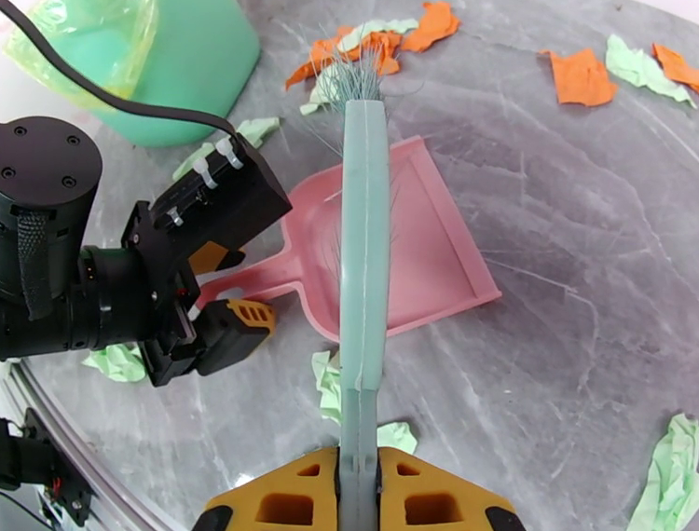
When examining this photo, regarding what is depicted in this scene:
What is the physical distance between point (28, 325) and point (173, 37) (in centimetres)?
28.6

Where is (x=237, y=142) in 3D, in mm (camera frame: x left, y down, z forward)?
(57, -63, 188)

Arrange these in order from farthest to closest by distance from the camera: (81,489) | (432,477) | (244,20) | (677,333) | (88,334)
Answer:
(244,20) → (81,489) → (677,333) → (88,334) → (432,477)

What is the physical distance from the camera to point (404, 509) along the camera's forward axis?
0.064 meters

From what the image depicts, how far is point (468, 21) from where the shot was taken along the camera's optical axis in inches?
13.77

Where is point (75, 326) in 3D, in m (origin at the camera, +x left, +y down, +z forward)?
(0.142, 0.031, 0.163)

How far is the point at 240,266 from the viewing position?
1.079 feet

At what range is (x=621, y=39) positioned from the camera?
10.80 inches

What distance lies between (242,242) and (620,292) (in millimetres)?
246

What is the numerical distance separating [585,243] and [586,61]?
18.5 centimetres

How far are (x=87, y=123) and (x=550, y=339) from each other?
2.577 feet

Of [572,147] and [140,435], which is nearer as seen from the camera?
[572,147]

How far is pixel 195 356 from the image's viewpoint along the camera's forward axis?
218 millimetres

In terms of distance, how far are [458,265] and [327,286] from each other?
0.096 meters

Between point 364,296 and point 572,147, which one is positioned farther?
point 572,147

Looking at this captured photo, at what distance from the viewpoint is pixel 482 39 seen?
335mm

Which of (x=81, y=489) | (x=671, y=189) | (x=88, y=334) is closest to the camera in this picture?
(x=88, y=334)

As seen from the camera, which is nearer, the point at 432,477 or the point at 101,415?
the point at 432,477

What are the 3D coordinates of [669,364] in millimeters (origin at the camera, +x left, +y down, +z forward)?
(-219, 68, 191)

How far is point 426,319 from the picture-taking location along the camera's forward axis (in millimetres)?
255

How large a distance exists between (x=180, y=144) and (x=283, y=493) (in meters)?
0.439

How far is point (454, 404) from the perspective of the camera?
0.780 ft

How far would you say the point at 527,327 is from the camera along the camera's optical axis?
0.238 meters
